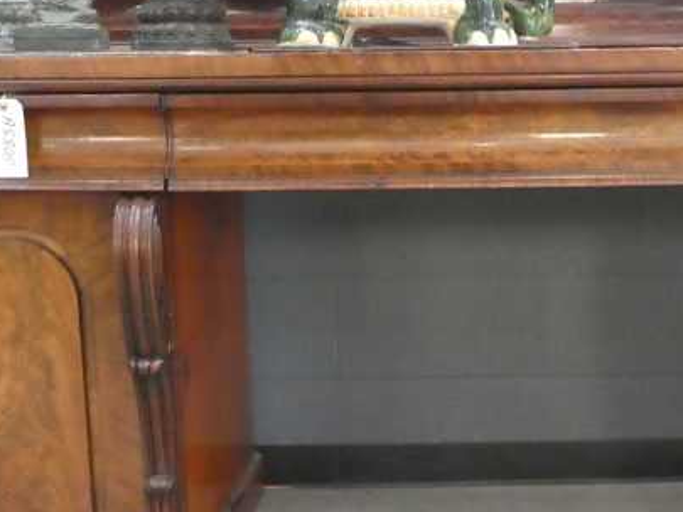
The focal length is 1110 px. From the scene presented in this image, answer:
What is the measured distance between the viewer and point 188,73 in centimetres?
178

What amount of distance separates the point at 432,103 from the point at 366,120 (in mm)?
110

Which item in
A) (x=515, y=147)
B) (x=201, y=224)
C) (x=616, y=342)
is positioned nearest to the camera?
(x=515, y=147)

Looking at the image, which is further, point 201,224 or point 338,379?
point 338,379

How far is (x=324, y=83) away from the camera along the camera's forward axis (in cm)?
177

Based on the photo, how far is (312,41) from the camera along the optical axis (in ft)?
6.40

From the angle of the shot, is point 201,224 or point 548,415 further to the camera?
point 548,415

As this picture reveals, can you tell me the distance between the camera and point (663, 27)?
2348 millimetres

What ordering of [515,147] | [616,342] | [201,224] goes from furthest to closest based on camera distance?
[616,342] → [201,224] → [515,147]

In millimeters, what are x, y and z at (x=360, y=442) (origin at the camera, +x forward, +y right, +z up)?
(2668, 48, -446)

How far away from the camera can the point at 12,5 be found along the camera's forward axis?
2.00 meters

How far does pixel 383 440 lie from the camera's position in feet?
8.74

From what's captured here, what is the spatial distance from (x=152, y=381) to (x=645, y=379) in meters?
1.24

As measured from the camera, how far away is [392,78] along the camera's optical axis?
175 cm

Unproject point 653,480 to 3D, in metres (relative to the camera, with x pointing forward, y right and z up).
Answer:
(2.62, 0.75, -0.54)

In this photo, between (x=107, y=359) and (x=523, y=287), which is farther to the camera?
(x=523, y=287)

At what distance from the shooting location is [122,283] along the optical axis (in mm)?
1850

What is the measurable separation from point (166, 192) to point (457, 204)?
2.90ft

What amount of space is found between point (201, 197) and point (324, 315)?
560mm

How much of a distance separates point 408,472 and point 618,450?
1.66 ft

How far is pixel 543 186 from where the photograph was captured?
1.77 meters

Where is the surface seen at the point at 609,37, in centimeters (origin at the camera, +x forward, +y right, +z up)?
(235, 58, 47)

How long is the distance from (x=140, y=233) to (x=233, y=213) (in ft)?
2.15
